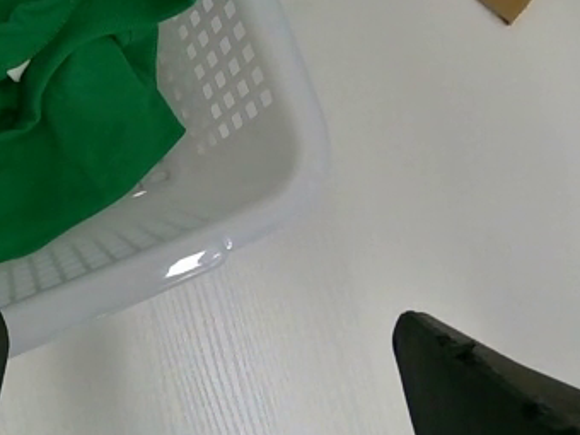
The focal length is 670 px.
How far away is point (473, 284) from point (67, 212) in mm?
240

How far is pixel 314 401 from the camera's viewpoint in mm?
368

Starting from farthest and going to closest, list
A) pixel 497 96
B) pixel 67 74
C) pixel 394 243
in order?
1. pixel 497 96
2. pixel 394 243
3. pixel 67 74

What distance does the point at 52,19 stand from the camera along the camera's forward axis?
28.1 centimetres

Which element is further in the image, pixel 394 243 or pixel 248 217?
pixel 394 243

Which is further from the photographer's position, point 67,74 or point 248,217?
point 67,74

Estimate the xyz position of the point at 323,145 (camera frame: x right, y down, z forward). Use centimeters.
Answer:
(1.3, -2.9, 27.8)

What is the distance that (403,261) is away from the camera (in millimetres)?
398

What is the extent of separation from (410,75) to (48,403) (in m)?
0.281

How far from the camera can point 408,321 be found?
146 millimetres

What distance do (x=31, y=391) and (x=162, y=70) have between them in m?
0.178

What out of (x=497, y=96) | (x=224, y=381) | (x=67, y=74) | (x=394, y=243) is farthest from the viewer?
(x=497, y=96)

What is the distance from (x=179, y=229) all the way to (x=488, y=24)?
0.892 ft

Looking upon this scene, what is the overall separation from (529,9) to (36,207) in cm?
33.5

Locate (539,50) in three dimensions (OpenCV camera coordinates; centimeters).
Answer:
(15.9, -10.7, 44.9)

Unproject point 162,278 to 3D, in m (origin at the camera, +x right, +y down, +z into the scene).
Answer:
(-0.049, 0.023, 0.249)

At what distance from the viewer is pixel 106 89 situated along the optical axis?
1.003ft

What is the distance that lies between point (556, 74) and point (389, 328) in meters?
0.203

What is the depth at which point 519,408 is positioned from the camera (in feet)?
0.310

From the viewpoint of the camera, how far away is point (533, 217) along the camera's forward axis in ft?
1.413

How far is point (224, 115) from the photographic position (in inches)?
12.46

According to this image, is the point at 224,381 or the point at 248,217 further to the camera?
the point at 224,381

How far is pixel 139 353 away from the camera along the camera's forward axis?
1.118ft
